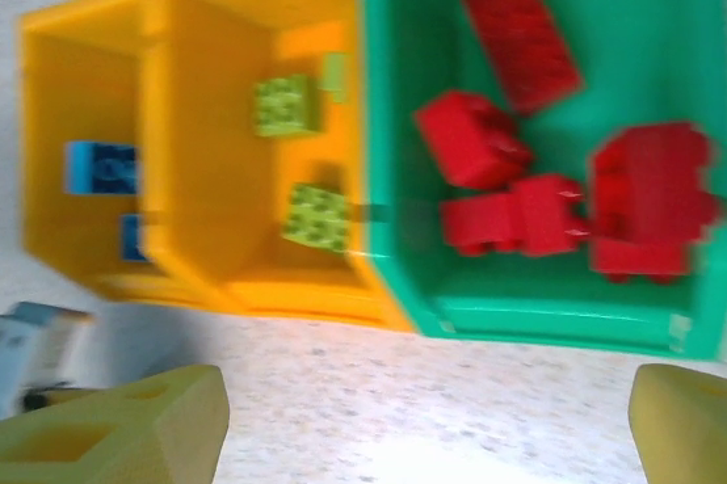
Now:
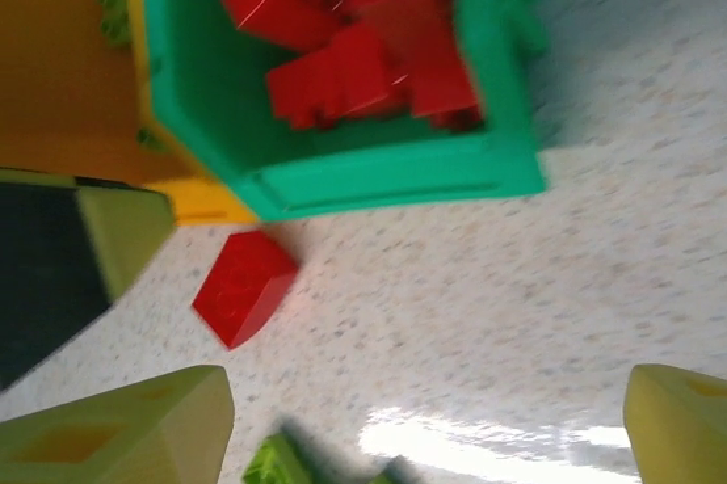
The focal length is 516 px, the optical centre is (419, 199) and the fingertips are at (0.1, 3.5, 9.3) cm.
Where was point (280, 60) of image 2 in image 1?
[456, 194]
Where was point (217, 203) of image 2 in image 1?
[377, 312]
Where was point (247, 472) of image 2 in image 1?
out of view
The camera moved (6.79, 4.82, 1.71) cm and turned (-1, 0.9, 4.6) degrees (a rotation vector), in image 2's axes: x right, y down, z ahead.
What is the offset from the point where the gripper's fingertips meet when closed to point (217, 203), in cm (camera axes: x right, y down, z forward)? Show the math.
Match in image 1: (377, 312)
Lens distortion: small
With the camera's turn undone = (377, 312) rotated by (1, -0.9, -4.6) degrees = (378, 306)
Disparity in x = 378 − 217 = 161 px
Pixels from centre = 378 − 419 = -41 px
Depth = (focal length × move right − pixels from centre × move ahead) / disparity = (516 × 6.79 − (-41) × 1.71) / 161 = (3503.64 − (-70.11)) / 161 = 3573.75 / 161 = 22.2 cm
Right of the camera = (x − centre x) × depth / focal length = (217 − 419) × 22.2 / 516 = -8.7 cm
Down from the camera = (y − centre y) × depth / focal length = (203 − 199) × 22.2 / 516 = 0.2 cm
From the fingertips = (right, down, depth) − fingertips = (-8.7, 0.2, 22.2) − (0.1, 3.5, 9.3) = (-8.8, -3.3, 12.9) cm
Would closing now pinch that exact spot? no
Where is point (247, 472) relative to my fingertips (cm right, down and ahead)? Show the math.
Match in image 1: out of view, so can't triangulate
Depth ≈ 25.5 cm
Right of the camera ≈ -8.6 cm
Down from the camera ≈ 13.7 cm
From the fingertips = (right, down, depth) − fingertips = (-8.6, 13.7, 25.5) − (0.1, 3.5, 9.3) = (-8.7, 10.2, 16.2) cm
Would closing now pinch that exact spot? no
